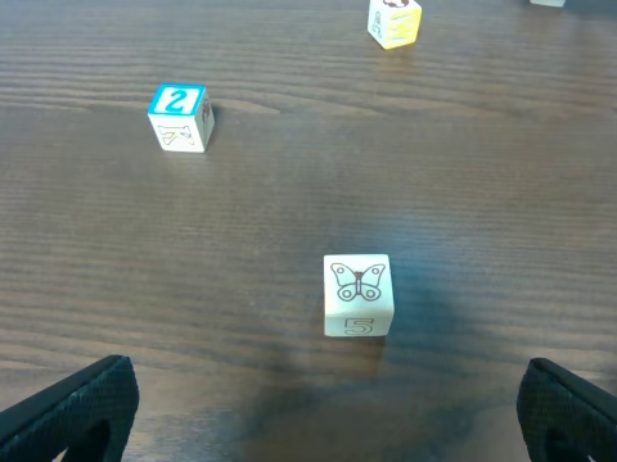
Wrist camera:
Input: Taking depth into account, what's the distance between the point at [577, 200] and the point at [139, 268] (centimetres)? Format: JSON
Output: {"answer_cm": 25.8}
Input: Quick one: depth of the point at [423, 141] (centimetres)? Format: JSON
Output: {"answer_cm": 27.6}
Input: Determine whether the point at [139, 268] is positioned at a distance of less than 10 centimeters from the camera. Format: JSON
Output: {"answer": false}
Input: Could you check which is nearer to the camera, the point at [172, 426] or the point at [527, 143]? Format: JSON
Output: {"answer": "point at [172, 426]"}
